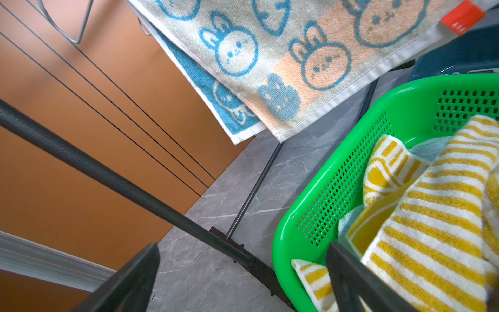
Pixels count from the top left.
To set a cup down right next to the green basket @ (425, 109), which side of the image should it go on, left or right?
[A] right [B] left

[A] right

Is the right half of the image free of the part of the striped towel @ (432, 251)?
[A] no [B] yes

[A] no

